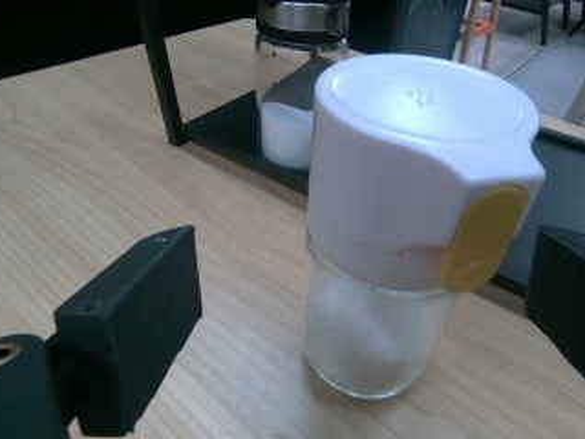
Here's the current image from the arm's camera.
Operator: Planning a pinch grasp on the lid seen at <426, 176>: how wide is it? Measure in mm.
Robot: 56 mm
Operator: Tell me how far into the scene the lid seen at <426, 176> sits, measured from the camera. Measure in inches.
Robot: 3 in
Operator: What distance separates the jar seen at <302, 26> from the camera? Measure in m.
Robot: 0.22 m
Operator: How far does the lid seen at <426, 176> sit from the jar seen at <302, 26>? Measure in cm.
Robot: 17 cm
